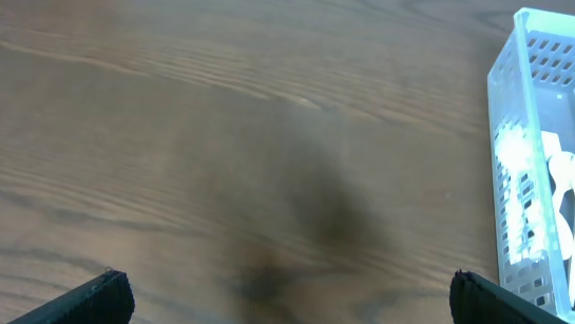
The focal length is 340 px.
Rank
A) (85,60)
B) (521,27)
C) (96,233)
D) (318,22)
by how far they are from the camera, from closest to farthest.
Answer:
(96,233) < (521,27) < (85,60) < (318,22)

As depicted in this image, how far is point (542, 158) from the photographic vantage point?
27.9cm

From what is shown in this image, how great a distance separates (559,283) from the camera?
227mm

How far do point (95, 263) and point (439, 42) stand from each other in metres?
0.502

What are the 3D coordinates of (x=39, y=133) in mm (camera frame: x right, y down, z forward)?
(-276, -32, 378)

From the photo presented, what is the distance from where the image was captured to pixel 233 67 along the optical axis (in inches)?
17.53

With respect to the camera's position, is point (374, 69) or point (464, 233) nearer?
point (464, 233)

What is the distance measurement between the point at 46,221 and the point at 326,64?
36.0cm

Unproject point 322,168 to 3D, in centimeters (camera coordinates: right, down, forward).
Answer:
(3.7, 0.7, 36.5)

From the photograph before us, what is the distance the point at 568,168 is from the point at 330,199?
25.4 cm

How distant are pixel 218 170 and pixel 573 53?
1.412ft

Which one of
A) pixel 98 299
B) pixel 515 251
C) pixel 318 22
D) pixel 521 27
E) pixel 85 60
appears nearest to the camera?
pixel 98 299

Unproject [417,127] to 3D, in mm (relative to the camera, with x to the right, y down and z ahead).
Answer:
(152, -40, 401)

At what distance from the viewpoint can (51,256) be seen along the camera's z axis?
0.305 meters

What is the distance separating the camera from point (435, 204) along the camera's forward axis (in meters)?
0.347

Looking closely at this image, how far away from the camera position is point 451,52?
0.476 m

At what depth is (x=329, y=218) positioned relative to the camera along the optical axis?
334 mm

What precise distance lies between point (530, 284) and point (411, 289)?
8.9 centimetres

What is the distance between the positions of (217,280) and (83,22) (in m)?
0.422

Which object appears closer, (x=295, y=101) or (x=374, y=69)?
(x=295, y=101)

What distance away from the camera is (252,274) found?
30.3cm

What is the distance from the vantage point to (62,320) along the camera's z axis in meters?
0.070

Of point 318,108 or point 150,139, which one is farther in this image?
point 318,108
